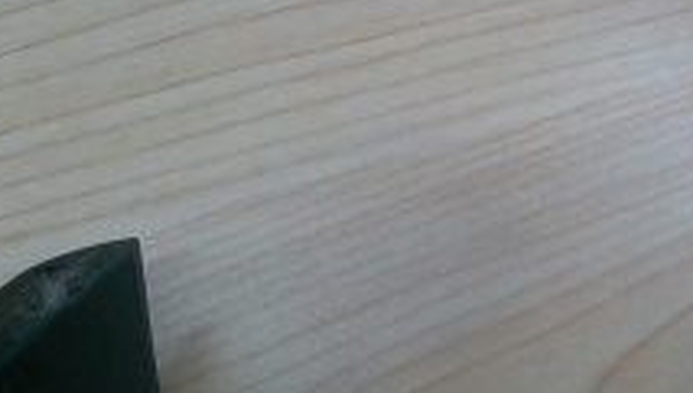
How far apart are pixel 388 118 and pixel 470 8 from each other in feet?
0.09

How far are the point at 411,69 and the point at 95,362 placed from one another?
6.8 centimetres

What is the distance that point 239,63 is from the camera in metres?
0.12

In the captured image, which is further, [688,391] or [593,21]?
[593,21]

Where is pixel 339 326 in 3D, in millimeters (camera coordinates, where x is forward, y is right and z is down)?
(98, -1, 18)

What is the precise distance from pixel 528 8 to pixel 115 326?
8.6cm

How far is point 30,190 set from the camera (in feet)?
0.37

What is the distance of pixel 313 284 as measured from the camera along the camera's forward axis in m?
0.10

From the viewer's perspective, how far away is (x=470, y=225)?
0.10 meters

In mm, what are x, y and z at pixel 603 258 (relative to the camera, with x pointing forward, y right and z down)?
(99, 38, 9)

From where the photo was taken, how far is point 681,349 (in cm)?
9.2

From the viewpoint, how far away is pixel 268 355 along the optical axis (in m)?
0.10

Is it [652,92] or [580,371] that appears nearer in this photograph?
[580,371]

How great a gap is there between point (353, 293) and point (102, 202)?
0.04m

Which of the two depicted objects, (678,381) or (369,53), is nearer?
(678,381)

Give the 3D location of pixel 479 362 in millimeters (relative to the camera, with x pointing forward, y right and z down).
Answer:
(94, 18, 23)

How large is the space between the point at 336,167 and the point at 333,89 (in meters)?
0.01

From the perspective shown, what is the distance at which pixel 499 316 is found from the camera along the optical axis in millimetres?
97

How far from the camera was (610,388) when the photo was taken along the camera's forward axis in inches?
3.55

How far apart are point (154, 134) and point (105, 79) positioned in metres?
0.01

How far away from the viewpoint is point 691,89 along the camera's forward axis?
112mm
